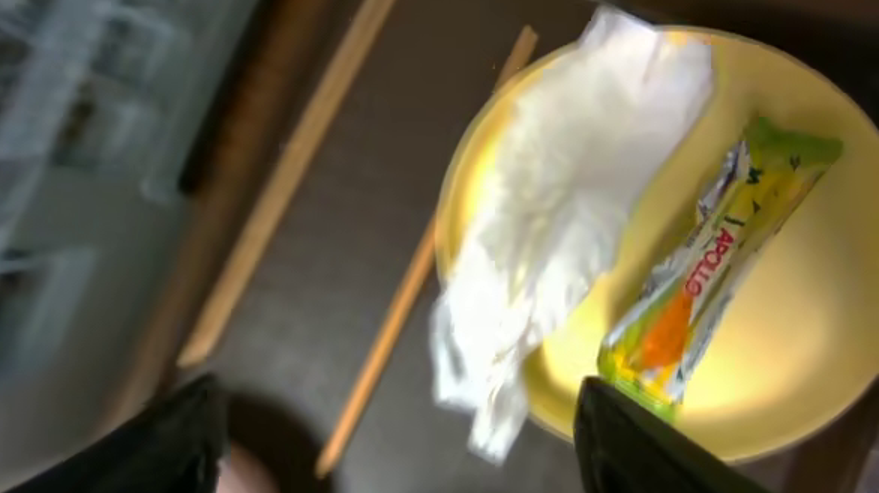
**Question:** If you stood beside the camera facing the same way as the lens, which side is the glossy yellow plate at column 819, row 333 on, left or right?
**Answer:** Right

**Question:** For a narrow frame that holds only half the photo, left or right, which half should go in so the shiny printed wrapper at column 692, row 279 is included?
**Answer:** Right

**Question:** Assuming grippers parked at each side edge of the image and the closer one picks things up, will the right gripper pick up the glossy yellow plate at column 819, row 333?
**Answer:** Yes

